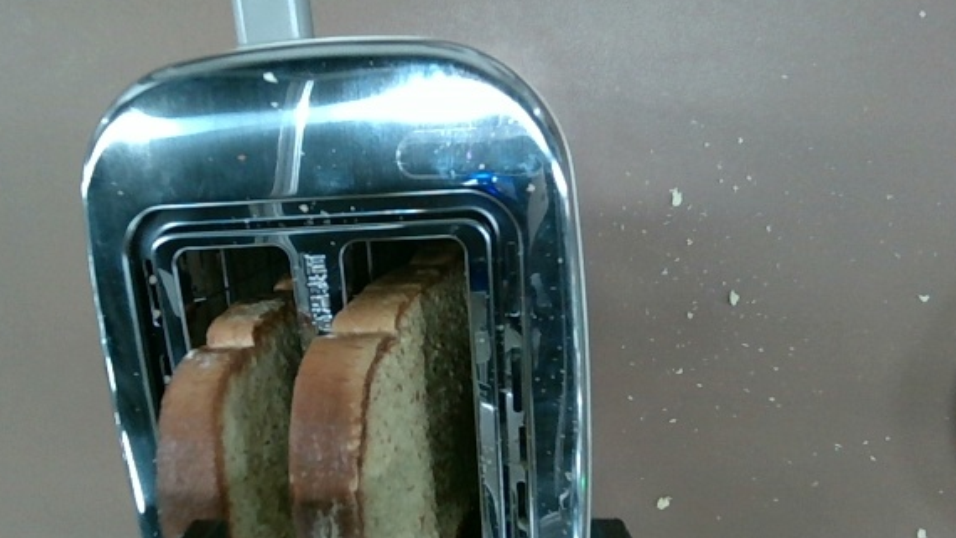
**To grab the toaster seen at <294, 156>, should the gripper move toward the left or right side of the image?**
left

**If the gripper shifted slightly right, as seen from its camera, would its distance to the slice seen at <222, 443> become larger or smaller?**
larger

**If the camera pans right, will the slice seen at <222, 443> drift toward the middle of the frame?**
no

